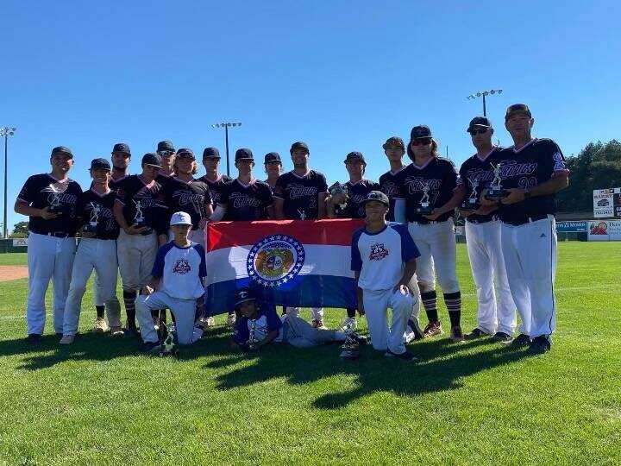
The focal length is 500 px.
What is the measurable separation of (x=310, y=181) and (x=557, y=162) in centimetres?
318

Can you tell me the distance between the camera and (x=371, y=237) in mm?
5238

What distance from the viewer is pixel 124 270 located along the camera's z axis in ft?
22.2

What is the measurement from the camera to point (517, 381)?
406cm

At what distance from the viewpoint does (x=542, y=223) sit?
5.07m

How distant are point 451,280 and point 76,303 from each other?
185 inches

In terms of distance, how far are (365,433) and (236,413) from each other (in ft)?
3.20

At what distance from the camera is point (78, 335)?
6.78 meters

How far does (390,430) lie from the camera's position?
10.5 feet

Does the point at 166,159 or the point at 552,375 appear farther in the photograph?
the point at 166,159

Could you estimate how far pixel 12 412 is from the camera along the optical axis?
3760mm

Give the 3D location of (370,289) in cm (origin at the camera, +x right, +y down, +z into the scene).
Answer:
(62, 58, 512)

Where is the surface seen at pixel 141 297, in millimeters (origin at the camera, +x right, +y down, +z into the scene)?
(-1972, 752, 5820)

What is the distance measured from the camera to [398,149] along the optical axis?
616cm

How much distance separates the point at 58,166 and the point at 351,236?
3.86 m

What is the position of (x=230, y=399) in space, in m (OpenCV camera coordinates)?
(-0.63, 1.30, 3.91)

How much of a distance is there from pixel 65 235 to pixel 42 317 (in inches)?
43.0

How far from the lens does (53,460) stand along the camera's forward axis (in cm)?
296

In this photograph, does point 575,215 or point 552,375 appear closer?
point 552,375

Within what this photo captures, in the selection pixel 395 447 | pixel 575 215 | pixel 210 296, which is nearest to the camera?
pixel 395 447

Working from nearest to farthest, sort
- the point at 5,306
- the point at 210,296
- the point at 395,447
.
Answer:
1. the point at 395,447
2. the point at 210,296
3. the point at 5,306

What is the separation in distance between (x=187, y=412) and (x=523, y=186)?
3892mm
